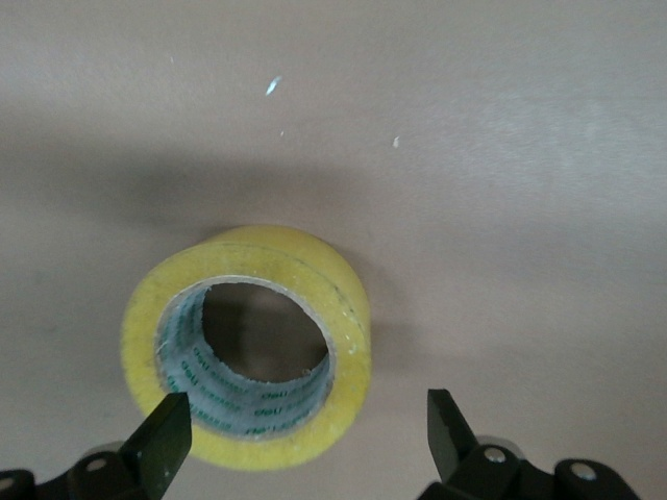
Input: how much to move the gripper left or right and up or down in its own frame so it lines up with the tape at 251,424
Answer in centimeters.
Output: left: 2.8cm, down: 2.3cm
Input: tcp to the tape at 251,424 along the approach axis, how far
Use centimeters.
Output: 2.1cm
